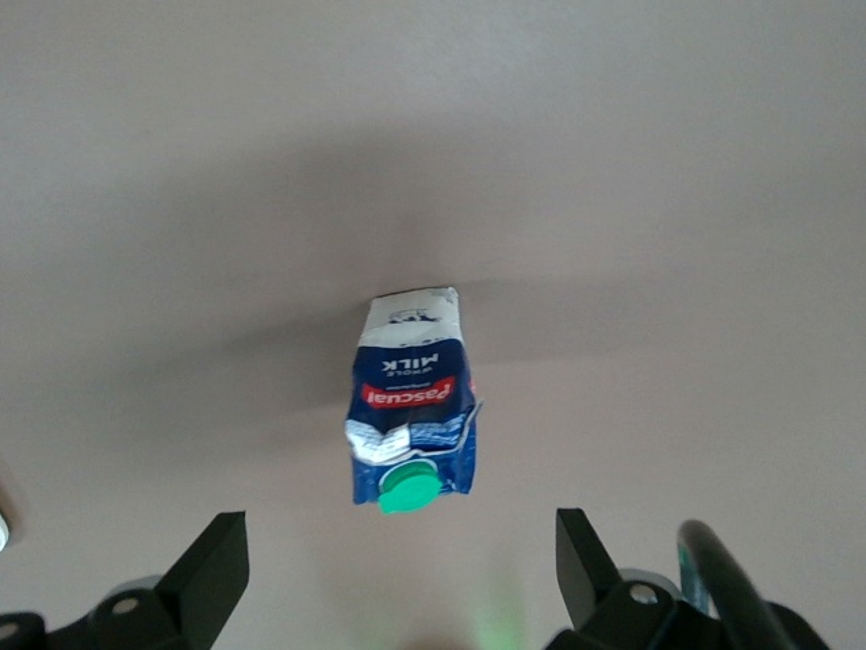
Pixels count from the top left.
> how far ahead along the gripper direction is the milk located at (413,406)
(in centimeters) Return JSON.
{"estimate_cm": 12.6}
